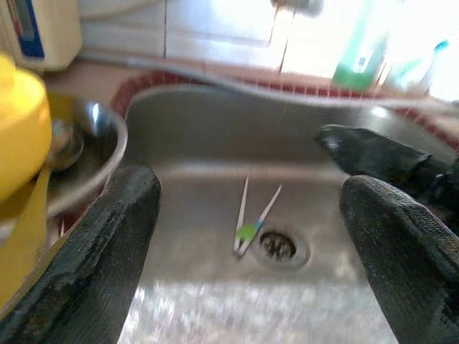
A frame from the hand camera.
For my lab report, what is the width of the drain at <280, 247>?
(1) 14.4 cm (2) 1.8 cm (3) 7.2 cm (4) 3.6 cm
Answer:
3
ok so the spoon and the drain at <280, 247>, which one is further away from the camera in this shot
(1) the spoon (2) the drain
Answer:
2
